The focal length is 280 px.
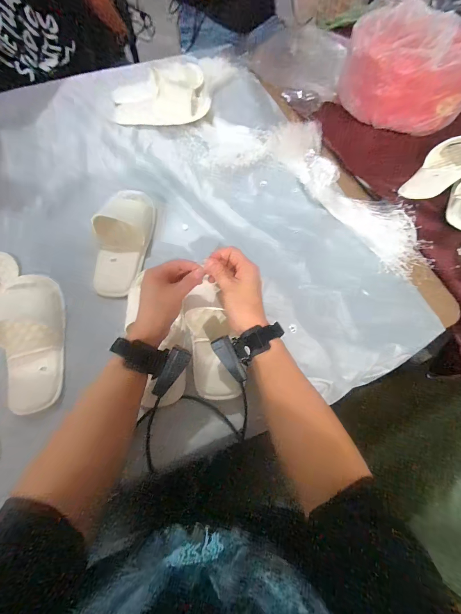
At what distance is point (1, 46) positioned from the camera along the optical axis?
2.369 ft

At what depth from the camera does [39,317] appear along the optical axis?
477 millimetres

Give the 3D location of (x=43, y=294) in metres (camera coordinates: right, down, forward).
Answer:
(-0.322, -0.021, 0.484)

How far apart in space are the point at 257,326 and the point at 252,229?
26.1 cm

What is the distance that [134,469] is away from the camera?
371mm

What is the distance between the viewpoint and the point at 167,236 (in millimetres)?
545

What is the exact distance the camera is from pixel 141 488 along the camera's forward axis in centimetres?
36.4

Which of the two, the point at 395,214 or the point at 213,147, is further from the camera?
the point at 213,147

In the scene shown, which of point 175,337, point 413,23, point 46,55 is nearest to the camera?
point 175,337

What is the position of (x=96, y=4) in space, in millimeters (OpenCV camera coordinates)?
(-426, -967, 897)

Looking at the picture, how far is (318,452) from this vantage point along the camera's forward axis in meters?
0.34

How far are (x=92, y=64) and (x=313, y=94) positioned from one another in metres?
0.77

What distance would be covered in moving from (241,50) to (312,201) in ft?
1.92

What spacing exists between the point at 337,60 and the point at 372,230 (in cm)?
58.2

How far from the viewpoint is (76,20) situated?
0.86m

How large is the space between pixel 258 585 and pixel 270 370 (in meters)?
0.20

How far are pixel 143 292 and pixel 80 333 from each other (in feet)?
0.63

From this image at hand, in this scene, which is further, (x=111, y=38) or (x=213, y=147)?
(x=111, y=38)

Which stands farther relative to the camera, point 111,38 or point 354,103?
point 111,38

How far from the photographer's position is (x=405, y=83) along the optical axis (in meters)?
0.57

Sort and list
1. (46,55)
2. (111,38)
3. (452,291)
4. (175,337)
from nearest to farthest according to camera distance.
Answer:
(175,337) → (452,291) → (46,55) → (111,38)

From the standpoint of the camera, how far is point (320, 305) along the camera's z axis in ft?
1.61

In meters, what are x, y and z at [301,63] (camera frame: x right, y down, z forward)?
(0.196, -0.676, 0.781)
